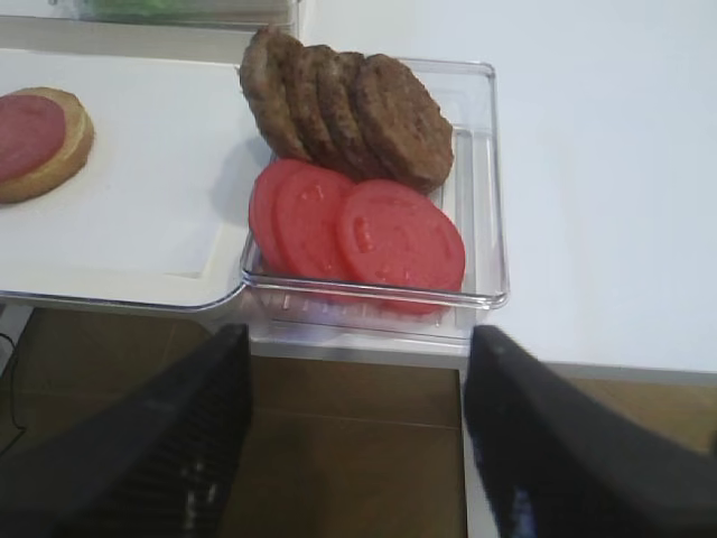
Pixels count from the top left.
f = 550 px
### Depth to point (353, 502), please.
around 1.034 m

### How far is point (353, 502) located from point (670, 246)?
around 0.861 m

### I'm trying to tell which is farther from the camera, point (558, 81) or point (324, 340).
point (558, 81)

